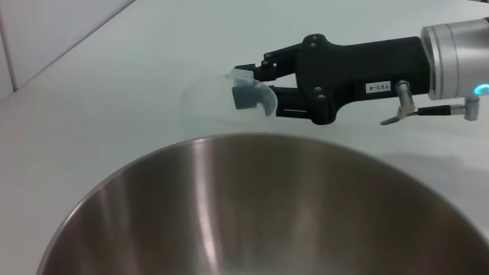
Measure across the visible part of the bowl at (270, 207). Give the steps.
Actual span ≈ 21.5 cm
Opposite edges: (57, 230), (478, 230)
Span in the image = 478 − 57 = 421 px
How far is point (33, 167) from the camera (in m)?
0.477
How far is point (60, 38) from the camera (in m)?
0.620
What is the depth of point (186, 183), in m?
0.368
